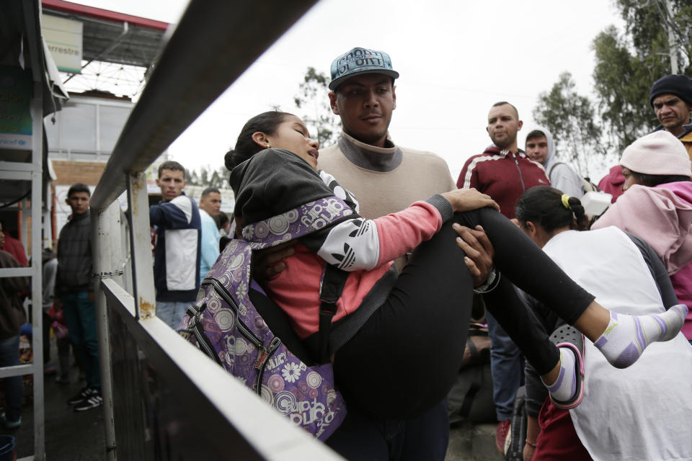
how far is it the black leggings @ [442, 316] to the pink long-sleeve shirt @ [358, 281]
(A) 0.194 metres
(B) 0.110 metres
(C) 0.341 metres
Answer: (A)
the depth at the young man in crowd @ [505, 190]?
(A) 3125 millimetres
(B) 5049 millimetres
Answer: (A)
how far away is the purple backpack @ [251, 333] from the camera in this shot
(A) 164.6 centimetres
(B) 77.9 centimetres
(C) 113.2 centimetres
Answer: (C)
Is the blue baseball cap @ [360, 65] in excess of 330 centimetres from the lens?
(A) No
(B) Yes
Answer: (A)
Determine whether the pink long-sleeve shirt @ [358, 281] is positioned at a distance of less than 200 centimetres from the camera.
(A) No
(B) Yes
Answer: (B)
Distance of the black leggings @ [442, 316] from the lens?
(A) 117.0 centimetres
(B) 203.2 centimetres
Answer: (A)
